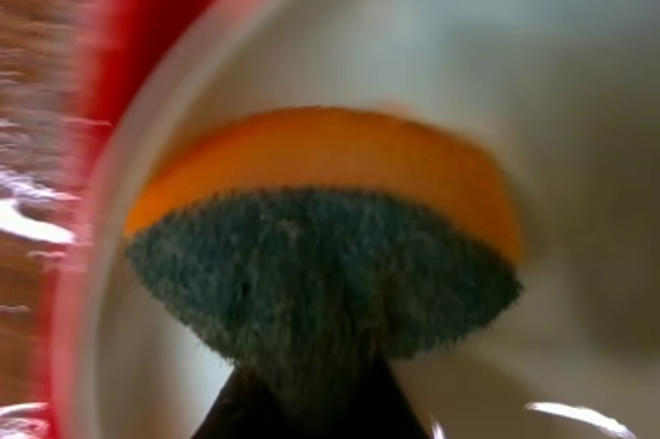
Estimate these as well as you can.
(1) Check whether the sponge at column 322, row 229 measures more than 3 cm from side to side. (yes/no)
Solution: Yes.
(2) What's the depth to the sponge at column 322, row 229?
Solution: Around 8.7 cm.
